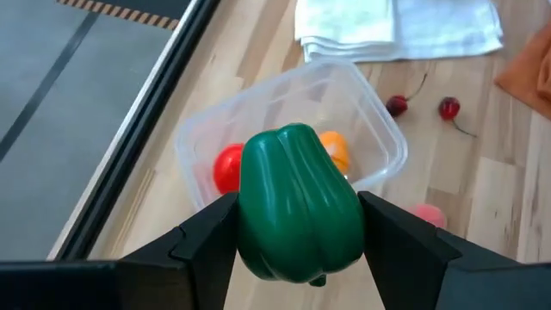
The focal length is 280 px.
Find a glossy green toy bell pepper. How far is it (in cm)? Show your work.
Pixel: (298, 204)
Opposite edges: (300, 123), (300, 282)
Apparent size = 282 − 123 = 159 px
Real size ≈ 5.3 cm
Distance = focal length × real size / apparent size = 280 × 5.3 / 159 = 9.3 cm
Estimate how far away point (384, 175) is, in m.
0.213
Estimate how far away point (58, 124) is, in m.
1.339
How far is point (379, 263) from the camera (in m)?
0.086
